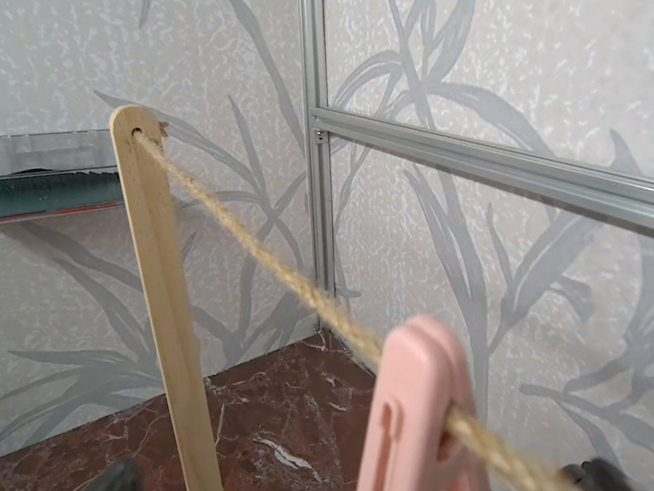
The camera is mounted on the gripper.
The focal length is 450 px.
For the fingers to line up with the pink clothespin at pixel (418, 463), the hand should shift 0.4 inches right.
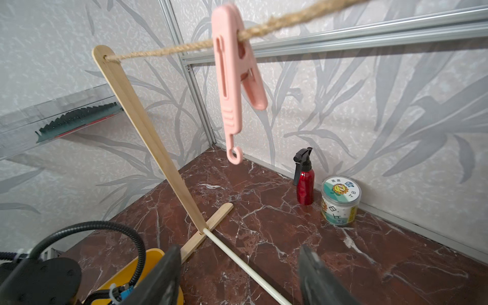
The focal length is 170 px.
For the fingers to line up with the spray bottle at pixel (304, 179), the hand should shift 6.8 inches right.
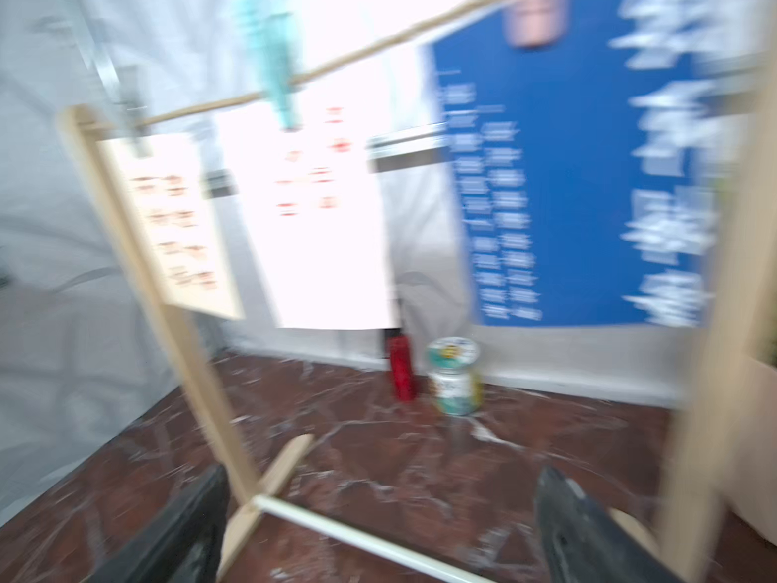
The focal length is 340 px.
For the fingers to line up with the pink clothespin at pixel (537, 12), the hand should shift 2.3 inches right.
